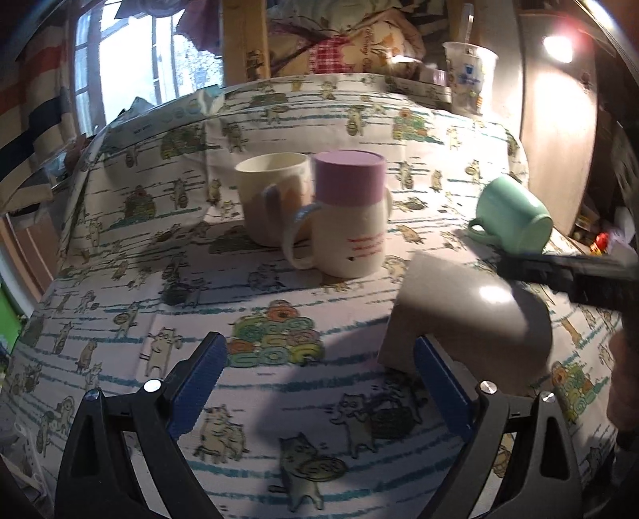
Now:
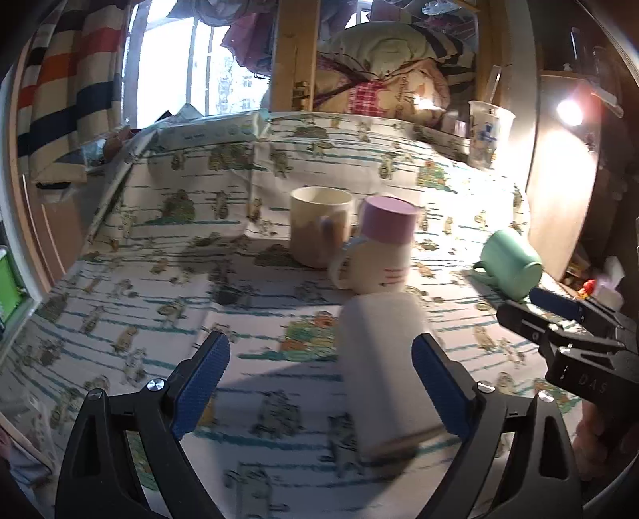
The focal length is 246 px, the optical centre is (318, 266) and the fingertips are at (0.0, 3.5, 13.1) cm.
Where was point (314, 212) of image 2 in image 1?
[257, 183]
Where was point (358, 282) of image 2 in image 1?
[321, 259]
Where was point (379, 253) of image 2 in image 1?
[339, 220]
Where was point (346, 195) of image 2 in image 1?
[300, 157]
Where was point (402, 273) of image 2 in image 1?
[375, 241]
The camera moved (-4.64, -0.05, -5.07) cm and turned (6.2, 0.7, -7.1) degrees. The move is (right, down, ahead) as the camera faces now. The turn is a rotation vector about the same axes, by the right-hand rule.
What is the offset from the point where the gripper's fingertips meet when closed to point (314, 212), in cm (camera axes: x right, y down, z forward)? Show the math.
In image 1: (257, 183)
Lens distortion: small
Corrected for the turn = (257, 183) rotated by (-6.2, -0.7, 7.1) degrees = (265, 205)
Disparity in x = 265 − 314 = -49 px
Pixels from centre = 265 − 318 = -53 px
Depth = (focal length × move right − pixels from centre × move ahead) ÷ disparity = (246 × (-4.64) − (-53) × (-5.07)) ÷ (-49) = (-1141.44 − 268.71) ÷ (-49) = -1410.15 ÷ (-49) = 28.8 cm
Right of the camera = (x − centre x) × depth ÷ focal length = (314 − 318) × 28.8 ÷ 246 = -0.5 cm
Down from the camera = (y − centre y) × depth ÷ focal length = (212 − 266) × 28.8 ÷ 246 = -6.3 cm
From the fingertips = (right, down, depth) − fingertips = (-0.5, -6.3, 28.8) − (0.0, 3.5, 13.1) = (-0.5, -9.8, 15.7) cm
Between the fingers? no
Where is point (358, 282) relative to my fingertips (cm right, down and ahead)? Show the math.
In image 1: (321, 259)
Lens distortion: small
Corrected for the turn = (321, 259) rotated by (-6.2, -0.7, 7.1) degrees = (317, 286)
Disparity in x = 317 − 358 = -41 px
Pixels from centre = 317 − 318 = -1 px
Depth = (focal length × move right − pixels from centre × move ahead) ÷ disparity = (246 × (-4.64) − (-1) × (-5.07)) ÷ (-41) = (-1141.44 − 5.07) ÷ (-41) = -1146.51 ÷ (-41) = 28.0 cm
Right of the camera = (x − centre x) × depth ÷ focal length = (358 − 318) × 28.0 ÷ 246 = 4.6 cm
Down from the camera = (y − centre y) × depth ÷ focal length = (282 − 266) × 28.0 ÷ 246 = 1.8 cm
From the fingertips = (right, down, depth) − fingertips = (4.6, 1.8, 28.0) − (0.0, 3.5, 13.1) = (4.6, -1.7, 14.9) cm
Between the fingers? no
